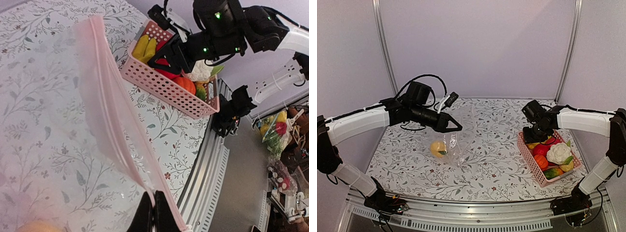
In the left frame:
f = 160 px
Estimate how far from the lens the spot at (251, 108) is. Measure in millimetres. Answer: It's about 473 mm away.
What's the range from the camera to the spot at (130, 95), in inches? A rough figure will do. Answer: Depth: 16 in.
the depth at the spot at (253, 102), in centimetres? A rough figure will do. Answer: The depth is 46 cm.
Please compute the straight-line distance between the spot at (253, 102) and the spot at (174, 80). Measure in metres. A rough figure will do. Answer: approx 0.27 m
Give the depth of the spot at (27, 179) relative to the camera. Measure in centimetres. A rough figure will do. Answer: About 21 cm.
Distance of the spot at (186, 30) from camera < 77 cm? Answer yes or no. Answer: yes
